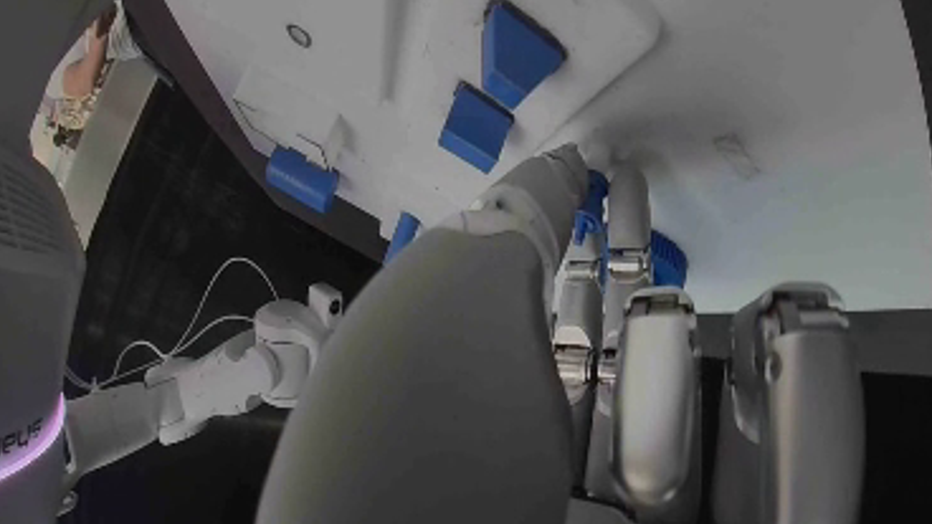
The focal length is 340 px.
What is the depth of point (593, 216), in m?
0.123
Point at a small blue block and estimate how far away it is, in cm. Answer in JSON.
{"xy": [515, 54], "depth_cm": 7.7}
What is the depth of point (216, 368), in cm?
33.7
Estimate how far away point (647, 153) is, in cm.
11.5
